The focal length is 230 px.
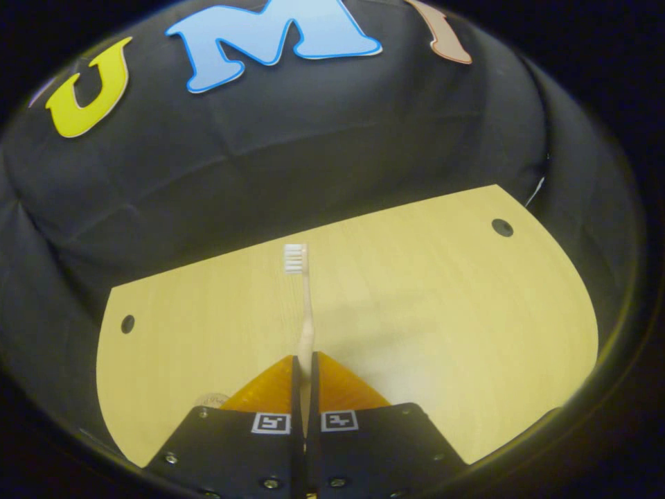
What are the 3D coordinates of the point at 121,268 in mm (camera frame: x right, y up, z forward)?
(-650, -47, 481)

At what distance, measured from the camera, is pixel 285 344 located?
27.3 cm

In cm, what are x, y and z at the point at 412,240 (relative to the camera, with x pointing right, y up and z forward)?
(14.3, 2.0, 39.0)

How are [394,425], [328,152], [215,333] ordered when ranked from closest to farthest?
[394,425] → [215,333] → [328,152]

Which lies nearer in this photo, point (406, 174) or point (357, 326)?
point (357, 326)

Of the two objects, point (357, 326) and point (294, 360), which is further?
point (357, 326)

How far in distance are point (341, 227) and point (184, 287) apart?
0.324m

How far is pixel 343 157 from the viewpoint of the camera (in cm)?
41.4

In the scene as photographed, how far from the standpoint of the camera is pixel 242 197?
43.6 centimetres

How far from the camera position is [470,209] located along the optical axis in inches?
17.03

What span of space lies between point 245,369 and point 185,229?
1.298 ft

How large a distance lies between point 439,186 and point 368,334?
44.6cm

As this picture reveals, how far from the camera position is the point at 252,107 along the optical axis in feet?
0.998

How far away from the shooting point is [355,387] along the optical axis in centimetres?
9.7

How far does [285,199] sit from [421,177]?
0.315m

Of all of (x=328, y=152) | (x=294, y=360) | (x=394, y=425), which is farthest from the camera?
(x=328, y=152)

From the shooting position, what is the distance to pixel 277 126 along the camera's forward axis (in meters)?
0.342

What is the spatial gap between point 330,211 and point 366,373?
376 mm

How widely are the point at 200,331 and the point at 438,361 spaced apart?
0.343 meters

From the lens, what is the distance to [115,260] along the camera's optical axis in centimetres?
45.6

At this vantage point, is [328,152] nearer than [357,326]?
No

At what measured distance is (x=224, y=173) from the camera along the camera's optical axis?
15.22 inches

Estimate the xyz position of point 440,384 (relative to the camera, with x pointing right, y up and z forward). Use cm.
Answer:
(14.4, -18.0, 21.1)
